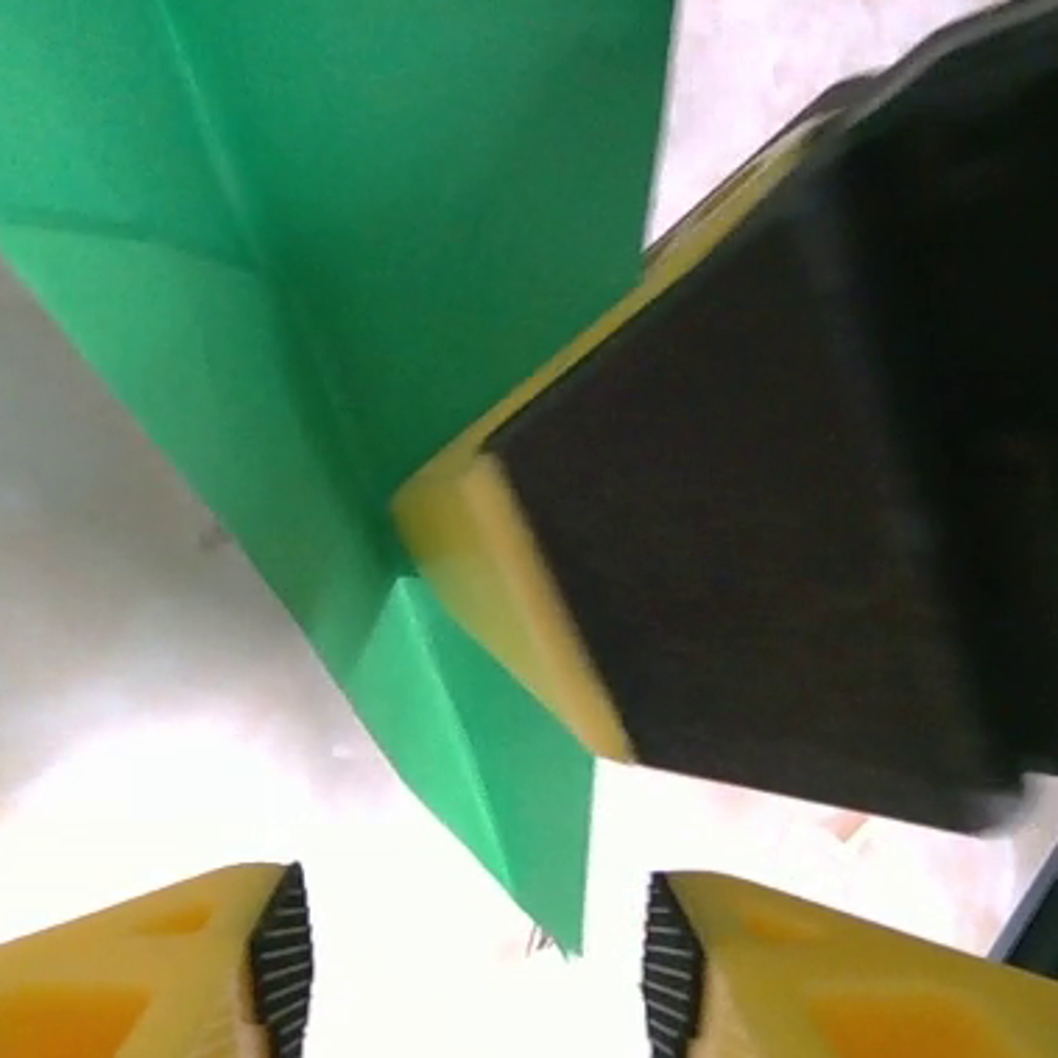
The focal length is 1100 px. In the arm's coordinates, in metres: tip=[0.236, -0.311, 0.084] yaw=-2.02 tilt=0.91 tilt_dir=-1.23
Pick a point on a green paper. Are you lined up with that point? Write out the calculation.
Green paper: at (305, 107)
Where the gripper would land if lowered vertically: (116, 828)
Offset right in the image ~ -0.005 m, after correcting for the viewing angle (in raw pixels, the point is right of the landing spot)
Offset up in the image ~ 0.083 m
Image right, in the arm's axes = (cos(yaw), sin(yaw)) = (cos(-2.02), sin(-2.02)) = (-0.434, -0.901)
Image up, in the arm's axes = (-sin(yaw), cos(yaw)) = (0.901, -0.434)
Move = offset right * image right + offset up * image up = -0.005 * (-0.434, -0.901) + 0.083 * (0.901, -0.434) = (0.077, -0.032) m
Goal = tip + move = (0.236, -0.311) + (0.077, -0.032) = (0.313, -0.343) m
Distance to move = sqrt(0.077**2 + (-0.032)**2) = 0.083 m
Lined up (within 0.02 m)? 0.083 >= 0.02, so no
